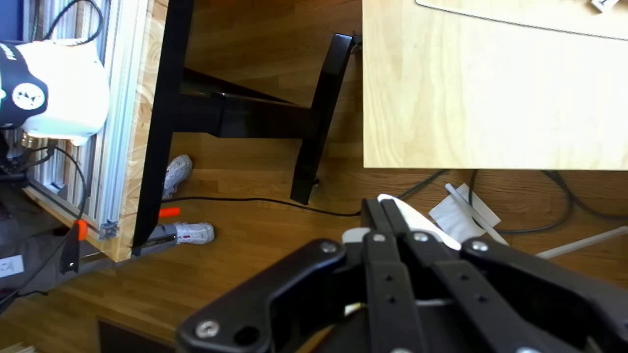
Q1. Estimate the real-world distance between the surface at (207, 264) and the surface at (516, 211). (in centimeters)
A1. 138.7

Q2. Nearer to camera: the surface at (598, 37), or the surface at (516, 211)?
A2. surface at (598, 37)

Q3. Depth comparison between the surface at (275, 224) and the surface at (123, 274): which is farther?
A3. surface at (123, 274)

